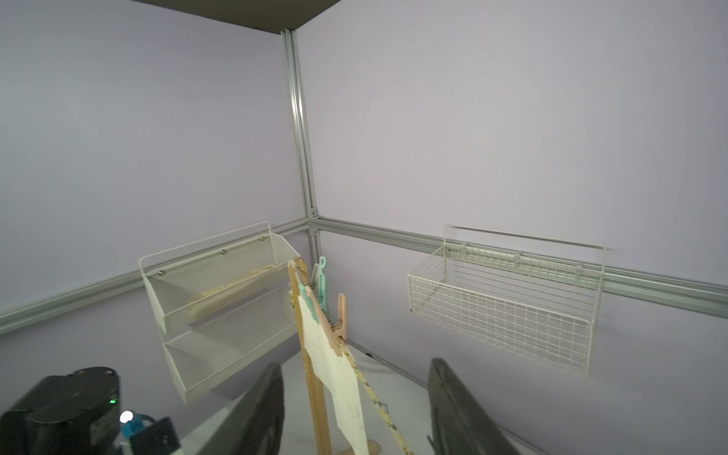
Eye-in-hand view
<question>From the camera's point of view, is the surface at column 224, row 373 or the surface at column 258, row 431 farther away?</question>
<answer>the surface at column 224, row 373</answer>
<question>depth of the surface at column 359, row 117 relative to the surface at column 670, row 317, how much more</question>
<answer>276 millimeters</answer>
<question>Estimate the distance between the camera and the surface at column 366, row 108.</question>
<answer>681 millimeters</answer>
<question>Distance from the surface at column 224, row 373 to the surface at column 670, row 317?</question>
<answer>834 millimeters</answer>
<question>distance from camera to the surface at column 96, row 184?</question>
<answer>524 millimeters</answer>
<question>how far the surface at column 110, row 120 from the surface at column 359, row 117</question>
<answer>538 millimeters</answer>
